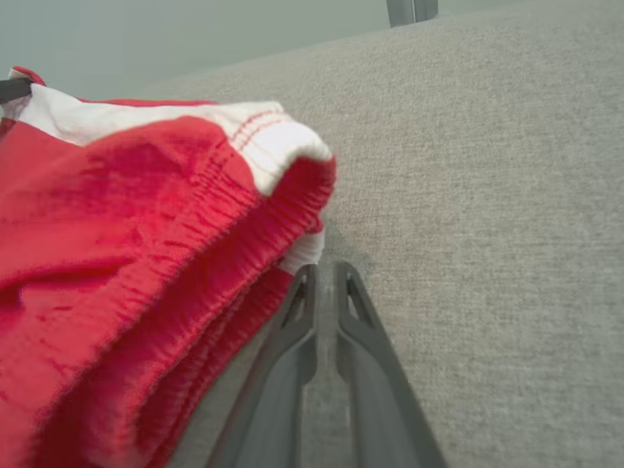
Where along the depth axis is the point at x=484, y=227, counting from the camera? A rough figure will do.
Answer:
114 millimetres
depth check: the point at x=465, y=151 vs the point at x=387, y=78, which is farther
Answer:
the point at x=387, y=78
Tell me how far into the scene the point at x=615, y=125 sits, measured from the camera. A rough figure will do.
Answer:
126 millimetres
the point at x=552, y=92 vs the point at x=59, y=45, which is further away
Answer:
the point at x=59, y=45
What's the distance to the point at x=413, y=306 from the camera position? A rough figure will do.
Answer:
104 millimetres
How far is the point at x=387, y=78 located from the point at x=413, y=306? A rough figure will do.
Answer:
140 millimetres
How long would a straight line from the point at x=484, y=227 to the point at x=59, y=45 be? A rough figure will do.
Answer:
808 millimetres
